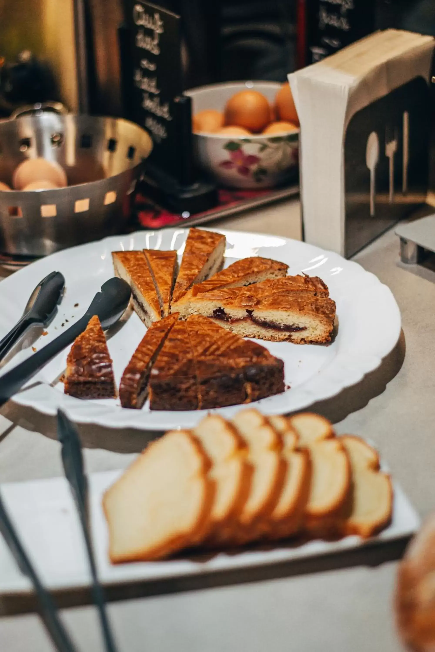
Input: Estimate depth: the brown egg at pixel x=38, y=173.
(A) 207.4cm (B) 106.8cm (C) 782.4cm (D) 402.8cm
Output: B
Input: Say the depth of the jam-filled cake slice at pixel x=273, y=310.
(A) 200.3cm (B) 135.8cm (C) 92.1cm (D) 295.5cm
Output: C
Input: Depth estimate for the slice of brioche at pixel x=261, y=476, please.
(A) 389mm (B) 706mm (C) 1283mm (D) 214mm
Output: B
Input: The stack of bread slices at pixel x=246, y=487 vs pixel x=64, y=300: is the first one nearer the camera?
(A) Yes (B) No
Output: A
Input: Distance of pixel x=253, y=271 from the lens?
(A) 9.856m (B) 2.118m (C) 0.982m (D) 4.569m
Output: C
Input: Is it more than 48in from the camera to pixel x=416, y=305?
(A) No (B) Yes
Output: A
